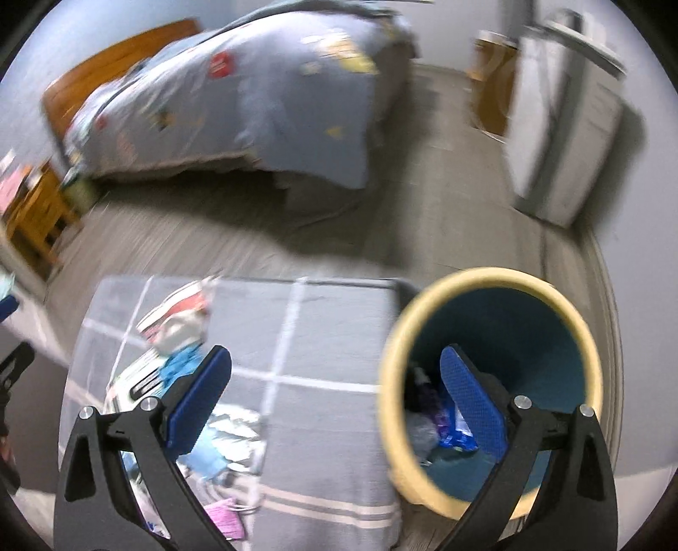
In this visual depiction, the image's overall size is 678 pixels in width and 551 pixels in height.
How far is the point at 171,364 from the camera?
0.225m

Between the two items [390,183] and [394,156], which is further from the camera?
[394,156]

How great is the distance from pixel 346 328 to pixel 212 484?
224 mm

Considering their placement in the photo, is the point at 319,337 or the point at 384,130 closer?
the point at 319,337

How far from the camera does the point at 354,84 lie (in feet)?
1.189

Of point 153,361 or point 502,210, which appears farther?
point 502,210

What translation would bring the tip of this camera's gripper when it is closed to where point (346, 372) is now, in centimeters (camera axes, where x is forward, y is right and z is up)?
(10.7, 0.9, -5.4)

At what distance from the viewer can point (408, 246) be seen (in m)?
0.620

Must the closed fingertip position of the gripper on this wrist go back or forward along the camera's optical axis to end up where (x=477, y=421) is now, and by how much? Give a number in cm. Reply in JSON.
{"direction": "back", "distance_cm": 5.9}

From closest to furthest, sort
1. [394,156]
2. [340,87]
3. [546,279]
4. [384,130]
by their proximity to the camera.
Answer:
[340,87], [546,279], [394,156], [384,130]

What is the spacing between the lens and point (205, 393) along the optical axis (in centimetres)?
8.2

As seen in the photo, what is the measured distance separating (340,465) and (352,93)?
52.5 cm

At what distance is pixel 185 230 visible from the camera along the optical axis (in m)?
0.742

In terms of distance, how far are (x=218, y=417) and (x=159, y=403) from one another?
195mm

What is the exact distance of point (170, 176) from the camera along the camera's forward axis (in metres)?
0.804

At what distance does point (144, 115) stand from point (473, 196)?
112.1 centimetres

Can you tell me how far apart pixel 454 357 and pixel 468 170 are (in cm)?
92.9

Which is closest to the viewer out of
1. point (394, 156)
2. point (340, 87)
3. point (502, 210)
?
point (340, 87)

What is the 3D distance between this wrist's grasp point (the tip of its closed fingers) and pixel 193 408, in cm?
7.7

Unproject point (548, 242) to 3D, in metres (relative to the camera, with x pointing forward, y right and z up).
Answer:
(0.590, 0.645, 0.107)

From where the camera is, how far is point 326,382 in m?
0.234

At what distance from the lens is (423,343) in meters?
0.258

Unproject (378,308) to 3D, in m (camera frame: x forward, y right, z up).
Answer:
(0.272, 0.045, -0.033)

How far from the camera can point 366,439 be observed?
0.197 m

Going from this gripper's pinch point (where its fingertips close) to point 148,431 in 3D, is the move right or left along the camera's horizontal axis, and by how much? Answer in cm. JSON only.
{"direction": "left", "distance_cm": 5.4}

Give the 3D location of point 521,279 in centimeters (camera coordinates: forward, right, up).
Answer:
(23.6, 20.6, -0.3)

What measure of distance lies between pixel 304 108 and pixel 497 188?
70.2cm
